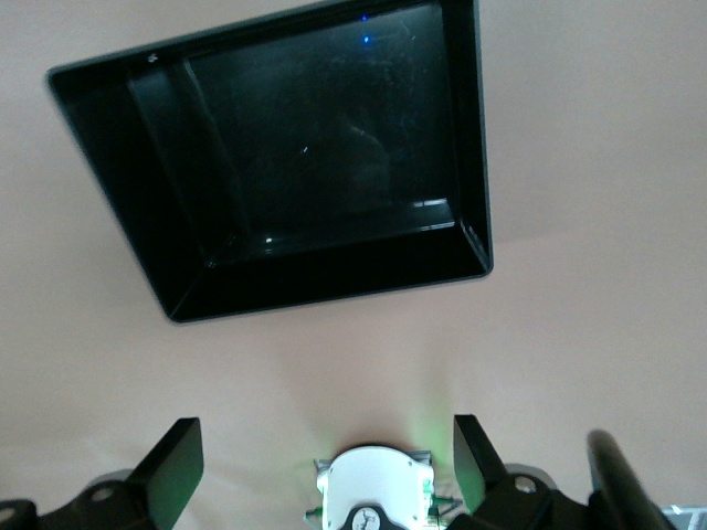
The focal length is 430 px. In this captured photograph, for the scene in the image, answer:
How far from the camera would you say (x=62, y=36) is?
1.284 feet

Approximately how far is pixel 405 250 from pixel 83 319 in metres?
0.436

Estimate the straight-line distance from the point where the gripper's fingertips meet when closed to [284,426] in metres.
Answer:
0.525

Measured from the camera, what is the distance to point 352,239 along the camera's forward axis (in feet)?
1.566

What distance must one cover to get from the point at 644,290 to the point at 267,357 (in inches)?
18.67

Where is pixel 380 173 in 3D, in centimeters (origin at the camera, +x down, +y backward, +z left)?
(-9.6, -44.1, -2.5)

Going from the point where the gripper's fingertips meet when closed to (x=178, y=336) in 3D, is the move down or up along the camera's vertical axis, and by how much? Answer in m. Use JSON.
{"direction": "down", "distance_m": 0.033}

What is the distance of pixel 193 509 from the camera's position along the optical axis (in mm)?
771

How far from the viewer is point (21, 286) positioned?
537 millimetres

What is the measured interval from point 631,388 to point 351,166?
1.586 feet

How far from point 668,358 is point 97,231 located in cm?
72.4

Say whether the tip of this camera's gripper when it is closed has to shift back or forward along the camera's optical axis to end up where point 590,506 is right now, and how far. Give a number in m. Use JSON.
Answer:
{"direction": "back", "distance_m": 0.066}

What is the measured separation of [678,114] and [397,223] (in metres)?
0.286

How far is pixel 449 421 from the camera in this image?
623 mm

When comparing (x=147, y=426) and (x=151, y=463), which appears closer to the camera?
(x=151, y=463)

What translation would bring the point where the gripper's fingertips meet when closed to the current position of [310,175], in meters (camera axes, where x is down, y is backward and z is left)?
(-0.155, -0.281, 0.036)

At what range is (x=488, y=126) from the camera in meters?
0.415

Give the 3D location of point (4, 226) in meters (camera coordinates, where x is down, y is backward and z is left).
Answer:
(-0.047, -0.495, 0.410)

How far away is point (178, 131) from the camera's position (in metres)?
0.425

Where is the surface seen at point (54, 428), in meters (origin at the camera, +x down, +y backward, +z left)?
(0.258, -0.672, 0.479)

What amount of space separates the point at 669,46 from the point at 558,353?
355 mm

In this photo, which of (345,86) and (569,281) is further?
(569,281)

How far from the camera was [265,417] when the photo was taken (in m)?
0.638

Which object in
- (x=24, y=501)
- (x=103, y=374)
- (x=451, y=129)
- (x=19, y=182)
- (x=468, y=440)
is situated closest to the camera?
(x=24, y=501)

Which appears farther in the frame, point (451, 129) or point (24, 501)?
point (451, 129)

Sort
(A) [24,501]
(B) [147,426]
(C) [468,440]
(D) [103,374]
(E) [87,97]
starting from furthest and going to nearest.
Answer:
(B) [147,426] → (D) [103,374] → (E) [87,97] → (C) [468,440] → (A) [24,501]

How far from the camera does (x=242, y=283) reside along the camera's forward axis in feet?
1.500
